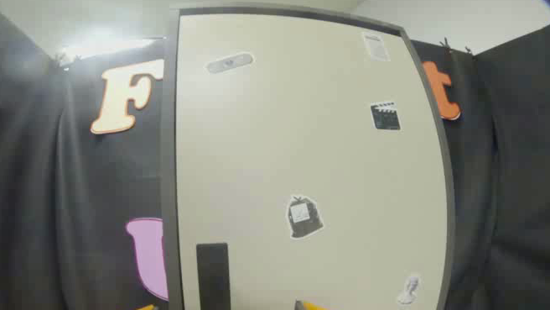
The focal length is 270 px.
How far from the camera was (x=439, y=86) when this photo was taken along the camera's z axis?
928mm

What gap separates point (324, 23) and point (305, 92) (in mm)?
177

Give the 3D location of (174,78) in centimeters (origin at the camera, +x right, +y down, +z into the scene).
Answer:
(-11.9, -11.4, 31.6)

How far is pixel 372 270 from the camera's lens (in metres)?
0.295

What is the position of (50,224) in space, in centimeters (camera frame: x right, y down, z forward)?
(-69.5, 22.1, 62.2)

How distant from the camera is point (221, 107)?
1.027ft

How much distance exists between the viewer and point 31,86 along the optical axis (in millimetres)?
664

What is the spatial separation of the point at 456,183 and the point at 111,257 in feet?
3.988

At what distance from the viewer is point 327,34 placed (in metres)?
0.385

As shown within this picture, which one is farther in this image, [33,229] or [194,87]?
[33,229]

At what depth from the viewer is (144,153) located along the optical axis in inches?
31.99

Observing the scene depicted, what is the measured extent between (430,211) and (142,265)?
761 millimetres

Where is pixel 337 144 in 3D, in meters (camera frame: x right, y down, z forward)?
(0.075, -0.015, 0.325)

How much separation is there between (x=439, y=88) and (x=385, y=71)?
757 mm

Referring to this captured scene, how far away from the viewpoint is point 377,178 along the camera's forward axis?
1.066ft

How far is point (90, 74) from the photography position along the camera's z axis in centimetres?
90.1

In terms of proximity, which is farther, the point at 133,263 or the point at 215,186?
the point at 133,263

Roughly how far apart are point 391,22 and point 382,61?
5.751ft

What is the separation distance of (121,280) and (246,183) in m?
0.692

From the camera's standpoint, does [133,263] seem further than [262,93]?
Yes

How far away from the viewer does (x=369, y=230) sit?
0.306 m
